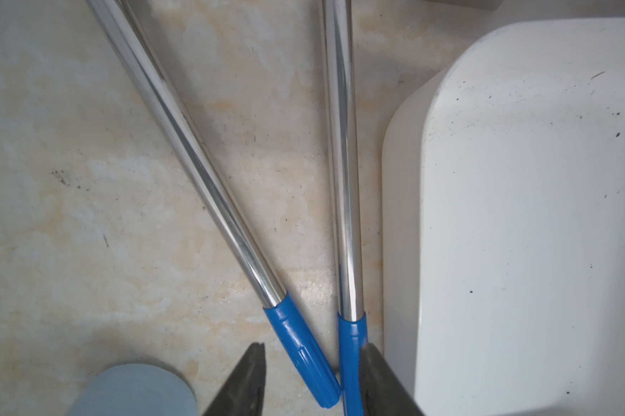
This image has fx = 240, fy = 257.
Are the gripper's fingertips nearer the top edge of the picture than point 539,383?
Yes.
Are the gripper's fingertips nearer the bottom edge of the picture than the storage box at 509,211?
Yes.
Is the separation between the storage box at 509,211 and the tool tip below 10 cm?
No.
